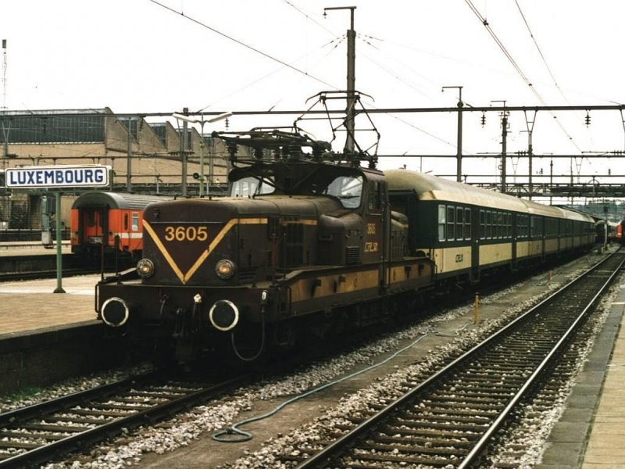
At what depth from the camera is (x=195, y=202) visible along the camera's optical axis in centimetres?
1058

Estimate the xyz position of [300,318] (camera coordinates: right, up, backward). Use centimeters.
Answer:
(-17, -121, -1145)

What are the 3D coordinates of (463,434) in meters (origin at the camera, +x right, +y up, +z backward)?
(1.58, -2.08, -8.26)

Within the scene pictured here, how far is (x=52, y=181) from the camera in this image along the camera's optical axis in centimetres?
1681

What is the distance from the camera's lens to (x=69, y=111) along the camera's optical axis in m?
78.2

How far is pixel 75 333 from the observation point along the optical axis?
1104 centimetres

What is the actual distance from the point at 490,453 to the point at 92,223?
88.3ft

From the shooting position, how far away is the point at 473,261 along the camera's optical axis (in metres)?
22.5

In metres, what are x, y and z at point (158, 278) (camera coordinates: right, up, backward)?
(-2.09, -0.60, -10.77)

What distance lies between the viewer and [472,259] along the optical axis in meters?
22.2

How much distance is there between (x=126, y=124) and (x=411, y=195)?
6580 cm

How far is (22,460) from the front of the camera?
6.94m

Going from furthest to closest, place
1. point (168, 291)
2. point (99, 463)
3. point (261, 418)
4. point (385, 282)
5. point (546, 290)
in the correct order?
point (546, 290)
point (385, 282)
point (168, 291)
point (261, 418)
point (99, 463)

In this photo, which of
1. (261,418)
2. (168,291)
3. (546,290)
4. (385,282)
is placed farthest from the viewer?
(546,290)

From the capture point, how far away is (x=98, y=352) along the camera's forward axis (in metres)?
11.7

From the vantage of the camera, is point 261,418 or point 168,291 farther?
point 168,291

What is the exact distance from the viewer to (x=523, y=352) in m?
13.9

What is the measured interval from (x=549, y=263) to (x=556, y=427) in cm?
3710

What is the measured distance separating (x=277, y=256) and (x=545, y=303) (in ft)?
41.5

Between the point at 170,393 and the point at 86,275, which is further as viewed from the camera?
the point at 86,275

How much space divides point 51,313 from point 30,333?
11.9 feet

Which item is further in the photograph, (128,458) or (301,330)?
(301,330)

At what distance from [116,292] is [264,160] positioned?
3274mm
